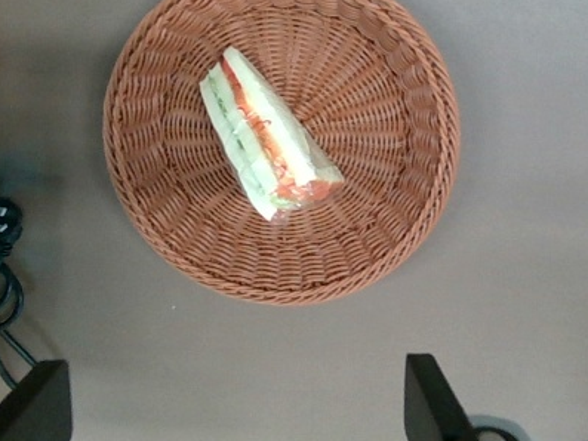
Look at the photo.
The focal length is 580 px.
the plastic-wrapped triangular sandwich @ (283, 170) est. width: 0.059 m
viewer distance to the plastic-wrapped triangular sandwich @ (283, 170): 0.406 m
